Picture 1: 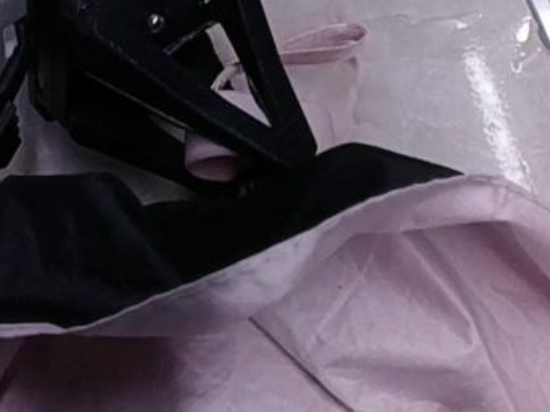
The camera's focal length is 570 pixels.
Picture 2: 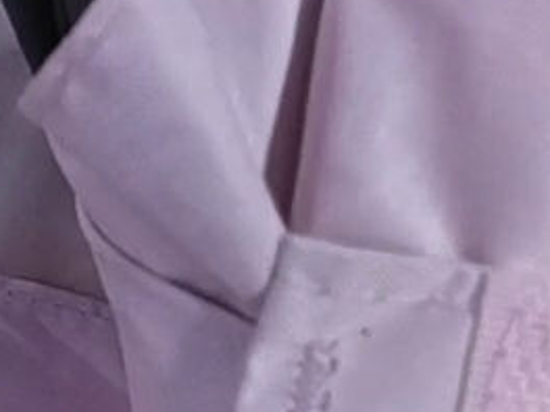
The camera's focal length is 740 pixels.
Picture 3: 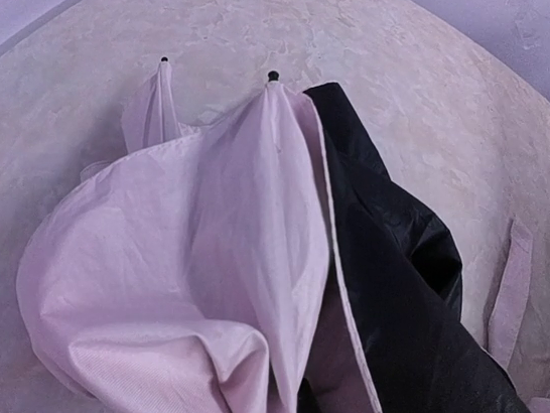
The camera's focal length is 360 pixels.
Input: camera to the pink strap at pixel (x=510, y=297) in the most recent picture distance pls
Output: About 0.238m from the camera.
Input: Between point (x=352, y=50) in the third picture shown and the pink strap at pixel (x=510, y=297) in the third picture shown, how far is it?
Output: Roughly 0.270m in a straight line.
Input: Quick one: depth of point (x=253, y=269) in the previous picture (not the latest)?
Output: It's 0.061m away.
